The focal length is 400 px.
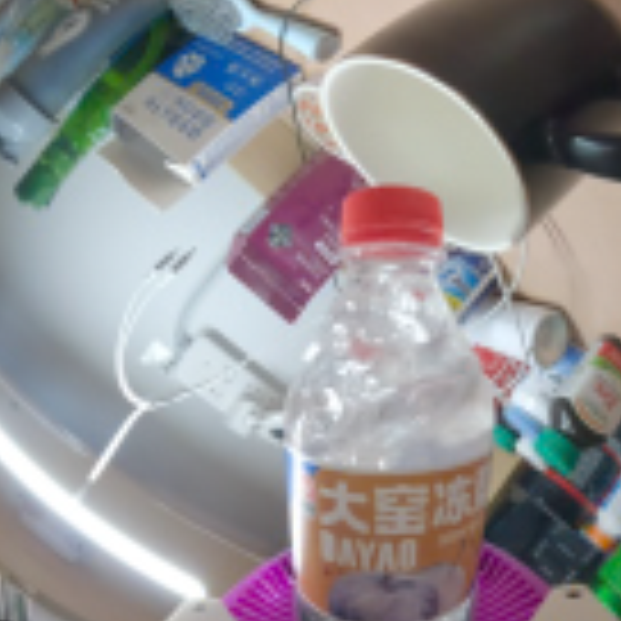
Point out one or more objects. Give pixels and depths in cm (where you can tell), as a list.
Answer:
- black mug (513, 79): 8.9 cm
- orange label (399, 518): 7.4 cm
- white cable (125, 358)

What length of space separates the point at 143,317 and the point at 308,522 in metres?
0.537

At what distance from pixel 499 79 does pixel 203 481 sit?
2.173 ft

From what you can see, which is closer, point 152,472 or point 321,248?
point 321,248

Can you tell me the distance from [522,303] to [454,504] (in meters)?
0.317

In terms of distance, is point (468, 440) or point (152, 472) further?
point (152, 472)

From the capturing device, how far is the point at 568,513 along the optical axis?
1.096ft

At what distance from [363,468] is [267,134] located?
0.431 metres

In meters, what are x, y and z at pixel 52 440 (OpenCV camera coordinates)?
(-0.405, 0.168, 0.485)

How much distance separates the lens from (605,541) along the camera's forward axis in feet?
0.954

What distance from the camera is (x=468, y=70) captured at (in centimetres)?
9.1

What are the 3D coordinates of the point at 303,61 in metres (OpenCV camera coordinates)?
(-0.018, -0.222, 0.301)

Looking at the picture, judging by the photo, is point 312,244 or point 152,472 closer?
point 312,244

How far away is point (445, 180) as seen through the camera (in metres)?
0.128

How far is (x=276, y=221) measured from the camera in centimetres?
37.8

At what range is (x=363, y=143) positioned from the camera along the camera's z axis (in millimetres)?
147

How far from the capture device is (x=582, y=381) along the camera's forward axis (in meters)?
0.251

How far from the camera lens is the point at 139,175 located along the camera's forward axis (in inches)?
12.06
